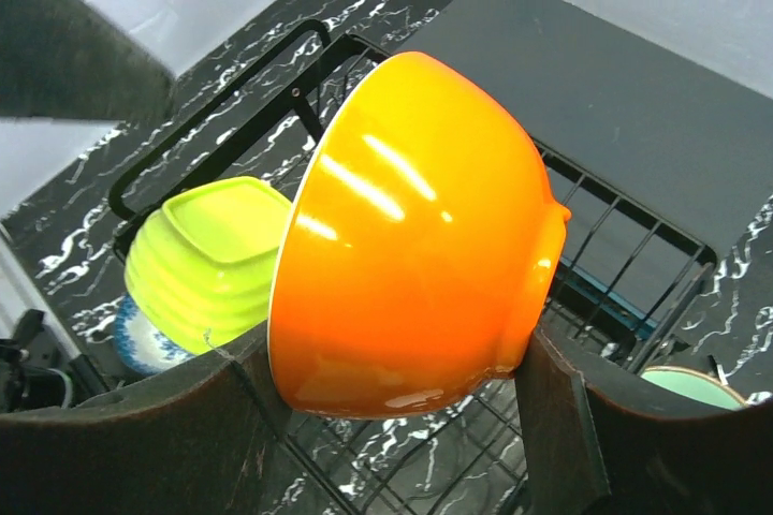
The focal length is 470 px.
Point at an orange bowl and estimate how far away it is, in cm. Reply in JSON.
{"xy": [425, 233], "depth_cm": 10.2}
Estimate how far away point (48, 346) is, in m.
0.522
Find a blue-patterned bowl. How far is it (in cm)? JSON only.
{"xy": [150, 353], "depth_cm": 47.5}
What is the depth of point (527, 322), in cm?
11.7
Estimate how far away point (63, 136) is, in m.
0.614
